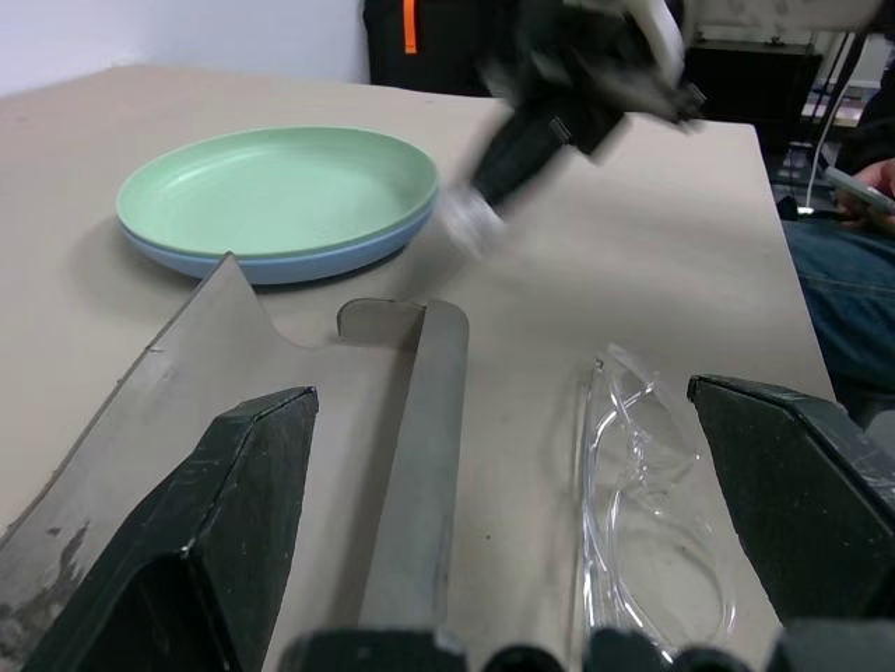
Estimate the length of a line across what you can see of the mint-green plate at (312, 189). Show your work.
Real size: about 18.4 cm
Edges: (117, 204), (437, 181)
Size in the image = sqrt((437 - 117)^2 + (204 - 181)^2) = 321 px
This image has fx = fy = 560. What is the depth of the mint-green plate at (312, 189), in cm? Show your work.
Distance = focal length * real size / size in the image = 560 * 18.4 / 321 = 32.1 cm
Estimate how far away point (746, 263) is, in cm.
29.8
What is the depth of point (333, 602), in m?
0.149
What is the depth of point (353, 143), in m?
0.400
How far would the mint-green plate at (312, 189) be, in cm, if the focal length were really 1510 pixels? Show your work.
Distance = focal length * real size / size in the image = 1510 * 18.4 / 321 = 86.6 cm
